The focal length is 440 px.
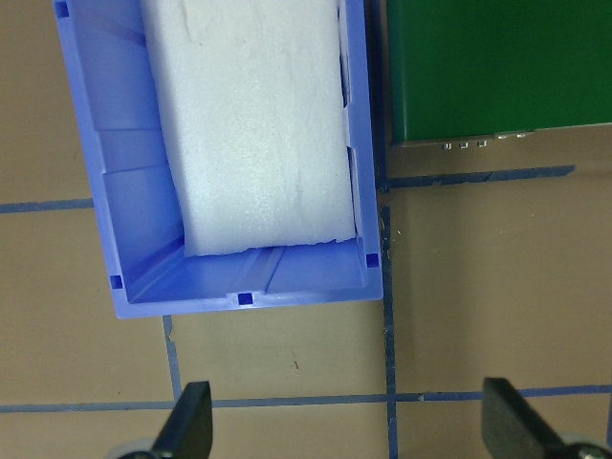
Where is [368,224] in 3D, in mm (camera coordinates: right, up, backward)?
(41, 3, -309)

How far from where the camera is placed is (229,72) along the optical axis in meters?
0.391

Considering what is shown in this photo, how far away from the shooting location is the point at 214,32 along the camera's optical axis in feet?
1.265

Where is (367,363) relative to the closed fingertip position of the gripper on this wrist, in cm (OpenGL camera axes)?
(5.0, -8.7, -31.7)

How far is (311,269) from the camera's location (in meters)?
0.364

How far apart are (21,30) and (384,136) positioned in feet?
1.179

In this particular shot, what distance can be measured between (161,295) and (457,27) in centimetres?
30.6

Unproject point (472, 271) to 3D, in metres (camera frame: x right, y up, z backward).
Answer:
(0.165, -0.043, -0.448)

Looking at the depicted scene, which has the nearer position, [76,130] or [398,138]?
[398,138]

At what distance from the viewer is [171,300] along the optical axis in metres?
0.330

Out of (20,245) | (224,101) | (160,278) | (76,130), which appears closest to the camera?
(160,278)

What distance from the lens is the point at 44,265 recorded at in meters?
0.470

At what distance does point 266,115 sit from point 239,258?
133mm

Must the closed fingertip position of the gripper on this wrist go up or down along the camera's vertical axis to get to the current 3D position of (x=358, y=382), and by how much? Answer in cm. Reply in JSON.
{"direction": "down", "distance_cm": 11.0}

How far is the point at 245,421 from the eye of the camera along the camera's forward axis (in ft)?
1.642

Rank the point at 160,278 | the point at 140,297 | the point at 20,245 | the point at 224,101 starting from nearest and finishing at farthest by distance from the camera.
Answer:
1. the point at 140,297
2. the point at 160,278
3. the point at 224,101
4. the point at 20,245

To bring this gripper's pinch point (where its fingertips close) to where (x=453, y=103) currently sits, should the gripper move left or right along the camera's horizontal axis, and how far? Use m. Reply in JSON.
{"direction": "right", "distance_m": 0.101}

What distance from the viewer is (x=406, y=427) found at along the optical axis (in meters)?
0.493

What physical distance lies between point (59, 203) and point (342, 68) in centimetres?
31.4

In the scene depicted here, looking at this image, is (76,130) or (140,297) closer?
(140,297)

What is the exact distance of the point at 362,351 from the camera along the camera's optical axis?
0.474 metres

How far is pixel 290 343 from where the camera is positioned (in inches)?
18.75

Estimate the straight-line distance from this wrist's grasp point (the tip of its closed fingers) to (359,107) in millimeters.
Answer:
194

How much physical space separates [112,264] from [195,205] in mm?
110

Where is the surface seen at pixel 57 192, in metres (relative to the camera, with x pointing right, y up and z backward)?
(-0.258, 0.037, -0.451)

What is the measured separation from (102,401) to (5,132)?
30.8 cm
